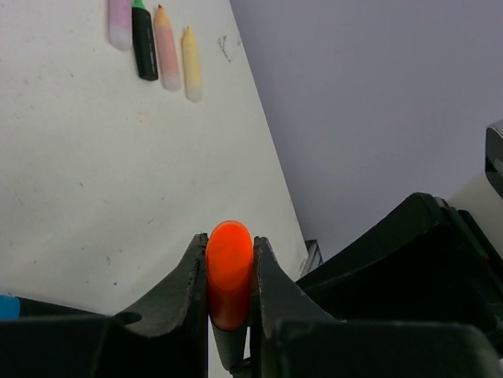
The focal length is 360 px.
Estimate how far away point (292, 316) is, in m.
0.073
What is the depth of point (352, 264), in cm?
18.4
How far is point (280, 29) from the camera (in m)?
0.679
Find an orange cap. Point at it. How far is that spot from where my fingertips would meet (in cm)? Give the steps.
Where the fingertips would meet: pixel (240, 240), depth ≈ 14.8 cm
Orange cap: pixel (228, 252), depth ≈ 11.6 cm
Ahead = object depth - fingertip depth = 11.6 - 14.8 = -3.2 cm
Right of the fingertips ≈ -0.2 cm
Down from the fingertips ≈ -0.1 cm
Straight-line distance = sqrt(ahead^2 + right^2 + down^2) = sqrt((-3.2)^2 + (-0.2)^2 + (-0.1)^2) = 3.2 cm
